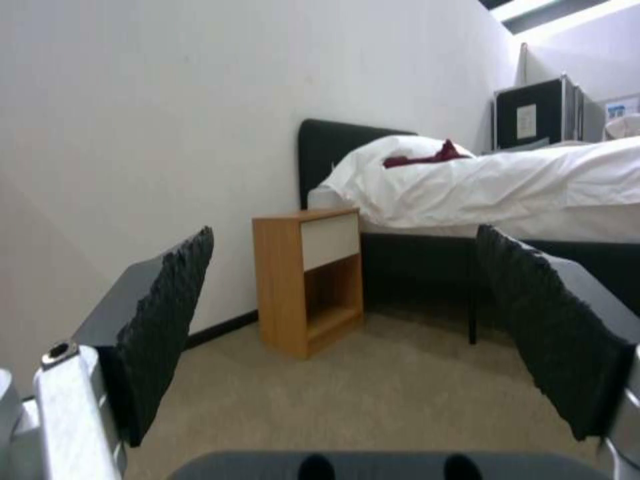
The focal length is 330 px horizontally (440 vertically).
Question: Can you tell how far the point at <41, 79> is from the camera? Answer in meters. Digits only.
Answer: 1.11

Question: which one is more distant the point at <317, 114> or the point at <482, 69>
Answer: point at <482, 69>

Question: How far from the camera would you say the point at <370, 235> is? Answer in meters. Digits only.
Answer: 1.57

